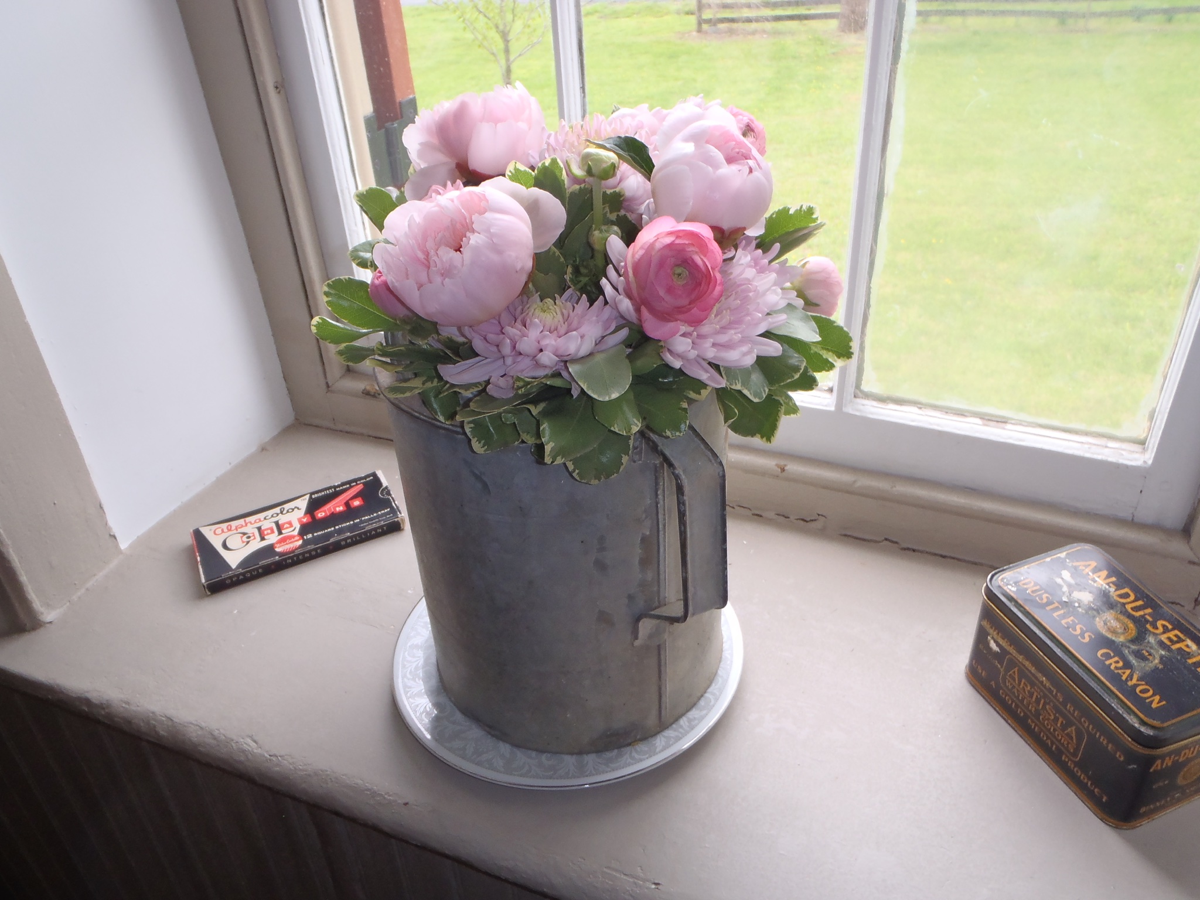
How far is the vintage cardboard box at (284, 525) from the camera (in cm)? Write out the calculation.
Opposite edges: (197, 564), (392, 496)
Actual span ~ 14.8 cm
Span in pixels = sqrt((392 - 197)**2 + (564 - 496)**2) = 207 px
Focal length ~ 970 px
Depth = focal length * actual span / span in pixels = 970 * 14.8 / 207 = 69.4 cm
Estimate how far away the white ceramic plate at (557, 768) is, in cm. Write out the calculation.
Opposite edges: (393, 687), (736, 691)
Actual span ~ 20.2 cm
Span in pixels = sqrt((736 - 393)**2 + (691 - 687)**2) = 343 px
Depth = focal length * actual span / span in pixels = 970 * 20.2 / 343 = 57.1 cm
